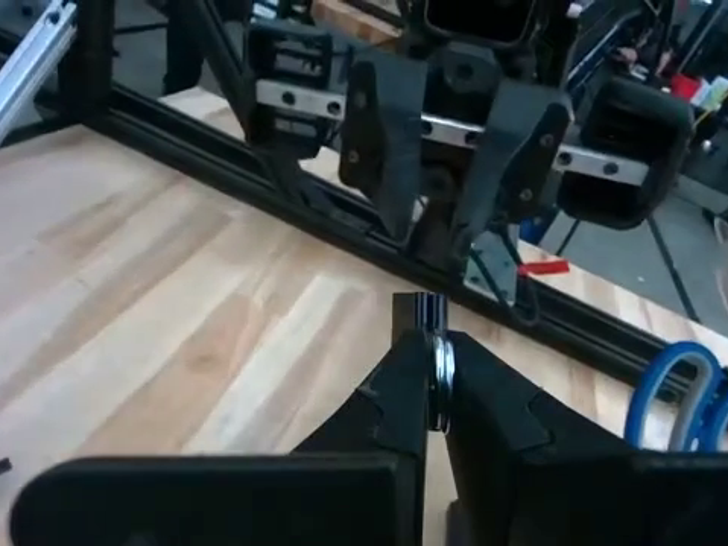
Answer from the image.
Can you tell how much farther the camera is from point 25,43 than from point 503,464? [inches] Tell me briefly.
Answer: Around 13.7 inches, I think.
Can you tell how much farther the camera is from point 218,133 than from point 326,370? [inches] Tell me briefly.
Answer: Around 6.7 inches, I think.
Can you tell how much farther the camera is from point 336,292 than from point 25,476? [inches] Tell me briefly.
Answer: Around 6.9 inches, I think.
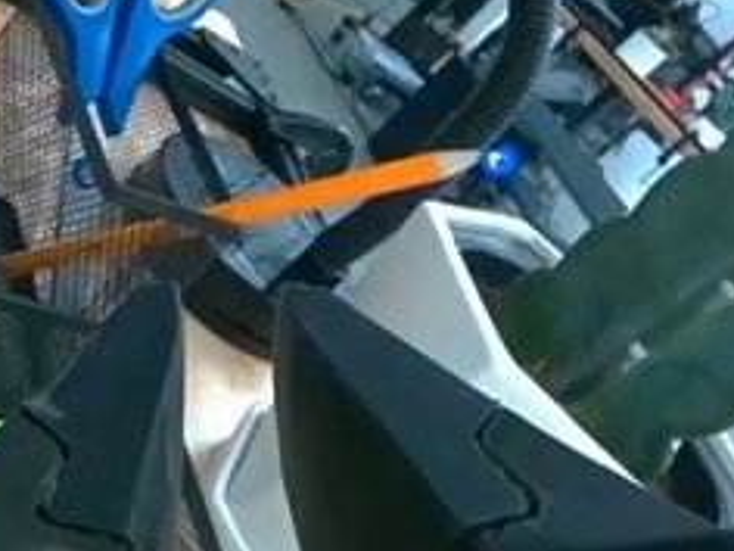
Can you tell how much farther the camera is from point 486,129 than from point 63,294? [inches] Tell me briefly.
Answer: Around 5.8 inches, I think.
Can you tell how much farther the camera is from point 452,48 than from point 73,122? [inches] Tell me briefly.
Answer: Around 152.9 inches, I think.
